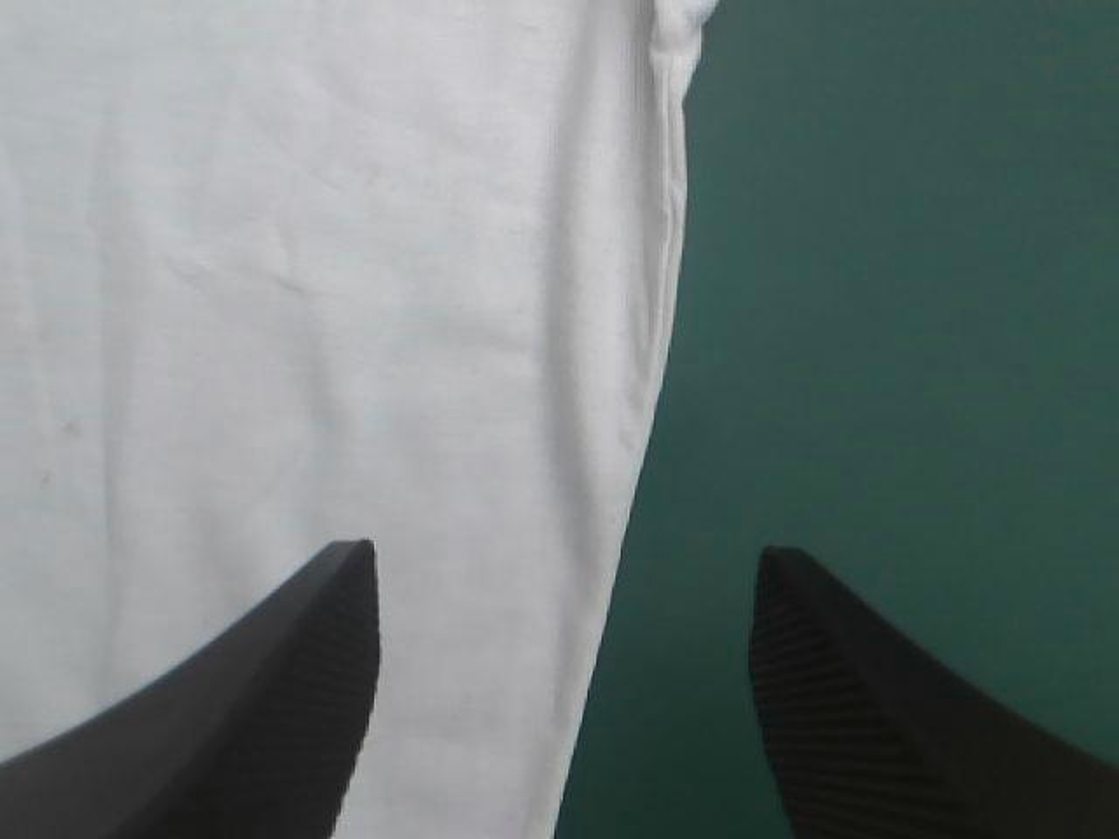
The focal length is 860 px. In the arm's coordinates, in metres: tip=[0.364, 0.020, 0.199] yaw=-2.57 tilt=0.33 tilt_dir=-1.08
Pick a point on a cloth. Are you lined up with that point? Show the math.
Cloth: at (340, 254)
Spot straight below the gripper: (548, 480)
Error right in the picture ≈ -0.058 m
Error up in the picture ≈ 0.060 m
Picture right, in the arm's axes = (cos(yaw), sin(yaw)) = (cos(-2.57), sin(-2.57)) = (-0.841, -0.541)
Picture up, in the arm's axes = (-sin(yaw), cos(yaw)) = (0.541, -0.841)
Move = error right × picture right + error up × picture up = -0.058 × (-0.841, -0.541) + 0.060 × (0.541, -0.841) = (0.081, -0.019) m
Goal = tip + move = (0.364, 0.020) + (0.081, -0.019) = (0.445, 0.001) m
Distance to move = √(0.081² + (-0.019)²) = 0.083 m
Lined up (within 0.02 m)? 0.083 ≥ 0.02, so no
